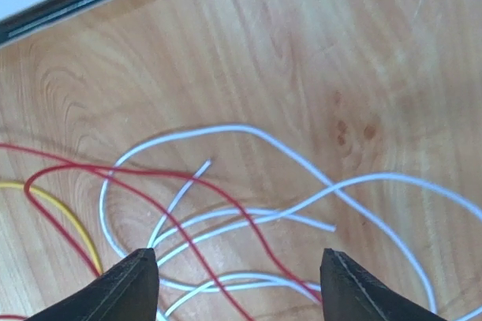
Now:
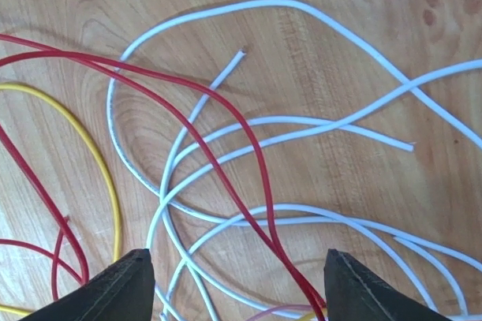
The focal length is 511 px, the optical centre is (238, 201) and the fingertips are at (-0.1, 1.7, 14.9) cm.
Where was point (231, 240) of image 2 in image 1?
[199, 303]
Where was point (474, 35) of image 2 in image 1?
[371, 152]
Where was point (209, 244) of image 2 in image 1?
[181, 308]
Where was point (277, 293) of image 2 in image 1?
out of view
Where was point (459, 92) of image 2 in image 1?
[364, 190]
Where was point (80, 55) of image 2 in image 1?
[75, 161]
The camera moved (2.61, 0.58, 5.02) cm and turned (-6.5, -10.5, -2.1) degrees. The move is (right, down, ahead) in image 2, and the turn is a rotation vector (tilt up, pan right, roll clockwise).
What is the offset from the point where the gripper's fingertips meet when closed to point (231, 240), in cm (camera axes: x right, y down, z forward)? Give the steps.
Match in image 1: (199, 303)
Lens distortion: small
Corrected for the turn = (199, 303) rotated by (6.5, 10.5, 2.1) degrees = (290, 244)
Parallax in x = 290 - 231 = 59 px
Pixels from centre = 290 - 238 = 52 px
Depth = (focal length · move right - pixels from centre · move ahead) / parallax = (511 · 2.61 - 52 · 5.02) / 59 = (1333.71 - 261.04) / 59 = 1072.67 / 59 = 18.2 cm
Right of the camera = (x - centre x) · depth / focal length = (231 - 238) · 18.2 / 511 = -0.2 cm
Down from the camera = (y - centre y) · depth / focal length = (240 - 201) · 18.2 / 511 = 1.4 cm
From the fingertips = (right, down, depth) - fingertips = (-0.2, 1.4, 18.2) - (-0.1, 1.7, 14.9) = (-0.1, -0.3, 3.3) cm
Is that point where the fingertips would close? no
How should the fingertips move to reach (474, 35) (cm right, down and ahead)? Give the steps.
Match in image 1: (371, 152)
Lens distortion: small
Corrected for the turn = (371, 152) rotated by (6.5, 10.5, 2.1) degrees = (484, 94)
Parallax in y = 94 - 35 = 59 px
Pixels from centre = 94 - 201 = -107 px
Depth = (focal length · move down - pixels from centre · move ahead) / parallax = (511 · 0.58 - (-107) · 5.02) / 59 = (296.38 - (-537.14)) / 59 = 833.52 / 59 = 14.1 cm
Right of the camera = (x - centre x) · depth / focal length = (474 - 238) · 14.1 / 511 = 6.5 cm
Down from the camera = (y - centre y) · depth / focal length = (35 - 201) · 14.1 / 511 = -4.6 cm
From the fingertips = (right, down, depth) - fingertips = (6.5, -4.6, 14.1) - (-0.1, 1.7, 14.9) = (6.6, -6.3, -0.8) cm
Is that point where the fingertips would close? no
